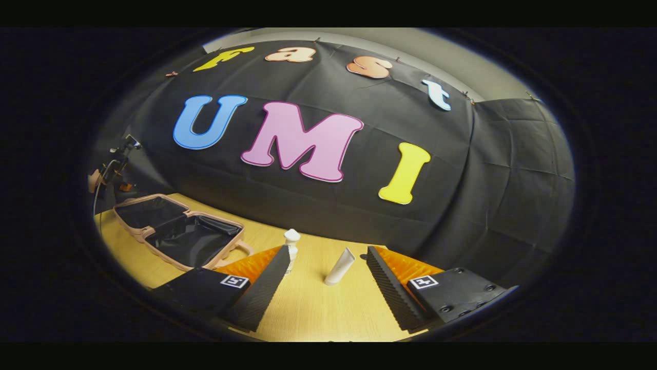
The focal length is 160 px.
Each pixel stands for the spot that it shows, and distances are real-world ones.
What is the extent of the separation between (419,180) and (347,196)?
0.328 metres

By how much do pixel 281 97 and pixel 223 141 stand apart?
0.281 meters

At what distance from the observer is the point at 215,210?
56.9 centimetres

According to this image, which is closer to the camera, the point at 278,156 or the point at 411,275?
the point at 411,275

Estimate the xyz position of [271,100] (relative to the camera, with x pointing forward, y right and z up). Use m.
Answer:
(0.410, -0.202, 0.389)

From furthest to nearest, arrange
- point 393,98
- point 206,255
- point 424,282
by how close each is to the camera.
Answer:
point 393,98 → point 206,255 → point 424,282

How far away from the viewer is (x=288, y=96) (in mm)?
414

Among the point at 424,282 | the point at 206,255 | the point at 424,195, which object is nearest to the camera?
the point at 424,282

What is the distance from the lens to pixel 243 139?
45.3 cm

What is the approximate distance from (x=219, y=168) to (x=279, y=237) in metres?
0.402

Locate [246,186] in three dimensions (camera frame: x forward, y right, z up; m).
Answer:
(0.541, -0.319, 0.049)

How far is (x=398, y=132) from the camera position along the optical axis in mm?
499

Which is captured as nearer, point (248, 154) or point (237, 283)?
point (237, 283)

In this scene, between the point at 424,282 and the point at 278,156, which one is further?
the point at 278,156

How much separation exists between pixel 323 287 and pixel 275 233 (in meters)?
0.322

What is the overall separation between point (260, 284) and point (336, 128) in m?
0.521

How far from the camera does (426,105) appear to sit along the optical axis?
0.452 m

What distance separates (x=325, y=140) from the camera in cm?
48.8

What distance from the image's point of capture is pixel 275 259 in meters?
0.111

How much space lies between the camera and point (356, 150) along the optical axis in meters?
0.514

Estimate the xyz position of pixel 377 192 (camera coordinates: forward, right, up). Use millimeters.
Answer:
(586, 189, 22)

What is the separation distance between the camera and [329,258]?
1.745 feet

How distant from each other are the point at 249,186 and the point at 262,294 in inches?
21.86
